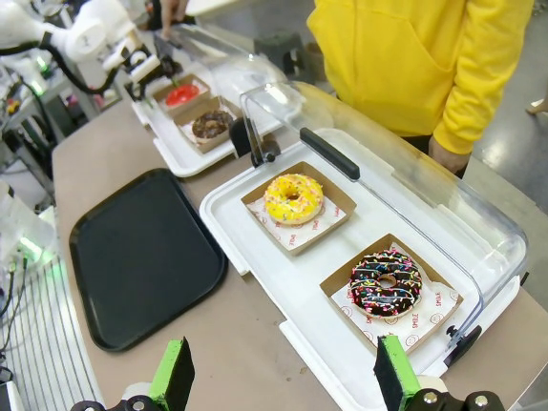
Query: Which image half, right or left, should the arm drop a lid in so it is on the other side from the black tray located at 147,259? Answer in JSON.
Result: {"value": "right"}
Query: Scanning sideways across the image, starting from which edge, right or left, would the donut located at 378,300 turn up later? Answer in JSON.
Result: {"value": "left"}
